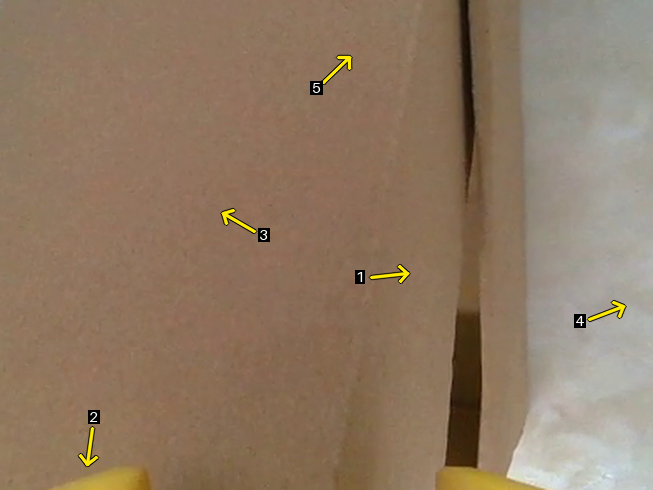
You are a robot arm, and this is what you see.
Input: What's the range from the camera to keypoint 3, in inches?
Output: 4.6 inches
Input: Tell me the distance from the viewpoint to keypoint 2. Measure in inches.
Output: 4.1 inches
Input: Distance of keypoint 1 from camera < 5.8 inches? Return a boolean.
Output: True
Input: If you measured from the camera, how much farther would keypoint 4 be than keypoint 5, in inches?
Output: 2.8 inches
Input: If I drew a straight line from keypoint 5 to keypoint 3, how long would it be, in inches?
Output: 1.5 inches
